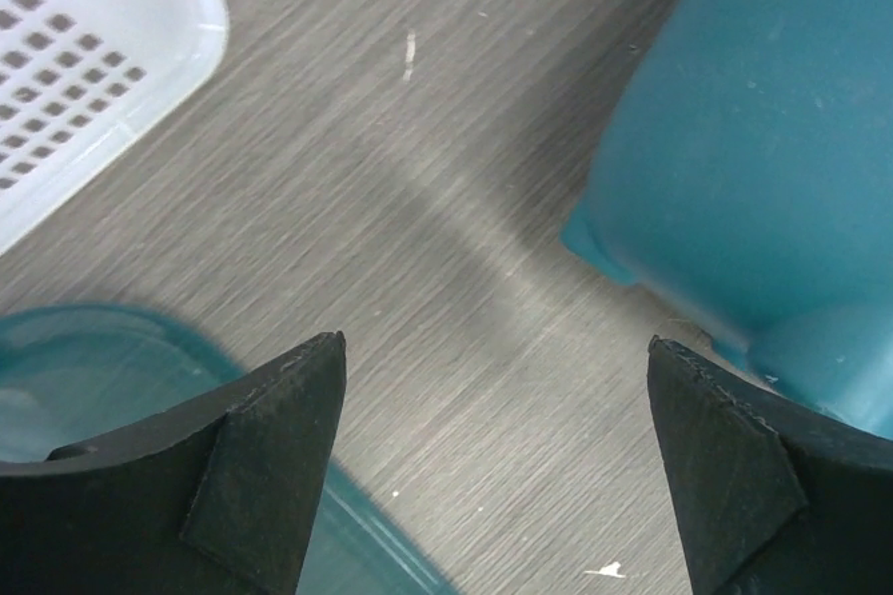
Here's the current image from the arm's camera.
Input: How far laterally do the gripper fingers have to travel to be aligned with the container seen at (82, 35)?
A) 16 cm left B) 16 cm right
Output: A) 16 cm left
Input: How far in the gripper's pointing direction does the container seen at (82, 35) lie beyond the fingertips?
A) 13 cm B) 20 cm C) 31 cm D) 48 cm
Output: A) 13 cm
